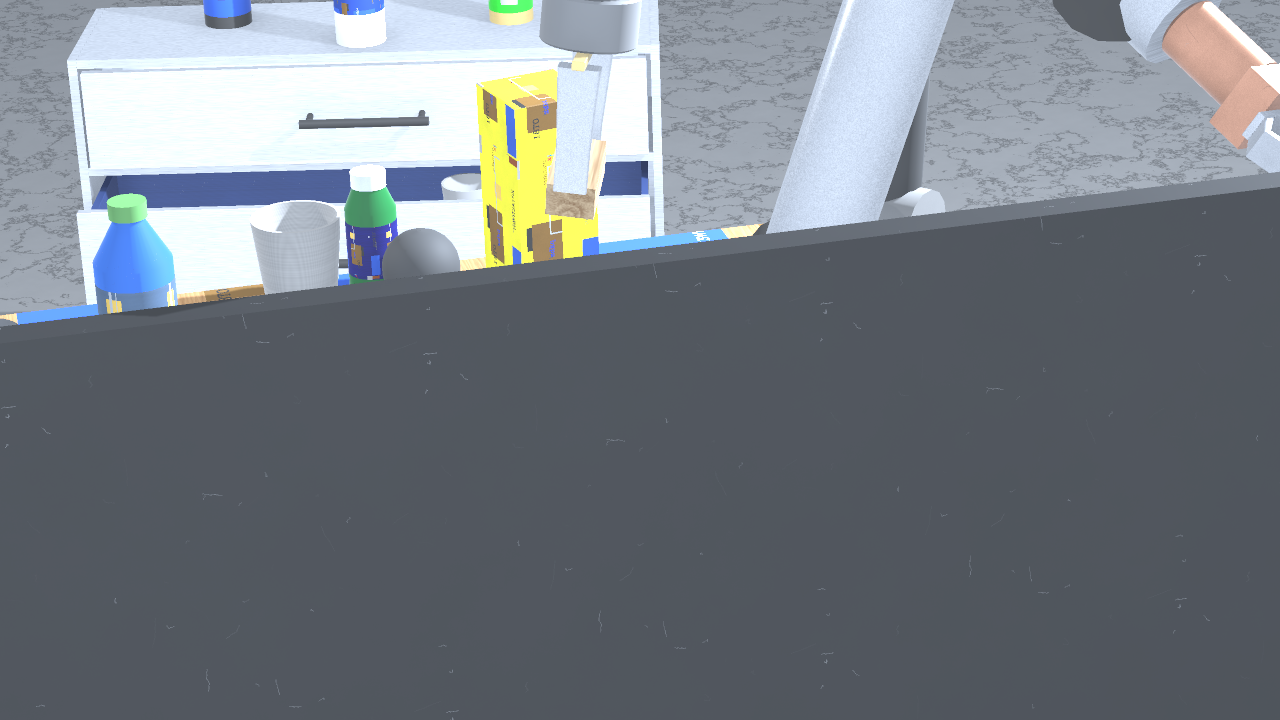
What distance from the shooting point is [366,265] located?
95.25 inches

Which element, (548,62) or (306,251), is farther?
(548,62)

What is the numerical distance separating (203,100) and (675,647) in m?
2.063

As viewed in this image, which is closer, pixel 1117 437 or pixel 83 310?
pixel 1117 437

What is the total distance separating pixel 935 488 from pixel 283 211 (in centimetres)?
100.2

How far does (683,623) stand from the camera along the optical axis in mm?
1471

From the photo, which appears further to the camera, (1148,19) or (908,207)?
(908,207)

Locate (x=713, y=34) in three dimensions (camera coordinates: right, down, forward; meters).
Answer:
(0.145, -0.643, 5.669)

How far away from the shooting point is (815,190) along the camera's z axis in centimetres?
184.7

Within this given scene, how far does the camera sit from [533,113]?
2244 mm

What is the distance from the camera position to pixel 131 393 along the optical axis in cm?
134.5

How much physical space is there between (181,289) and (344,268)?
0.196m

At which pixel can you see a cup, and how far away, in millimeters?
(297, 245), 2296 millimeters

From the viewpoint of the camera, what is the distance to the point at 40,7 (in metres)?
5.961

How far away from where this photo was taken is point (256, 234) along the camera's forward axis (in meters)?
2.308

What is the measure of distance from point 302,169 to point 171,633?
2.102m

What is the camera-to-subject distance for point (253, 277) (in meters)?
3.392

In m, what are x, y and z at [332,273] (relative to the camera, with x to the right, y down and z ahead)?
(-0.250, -0.070, 2.329)
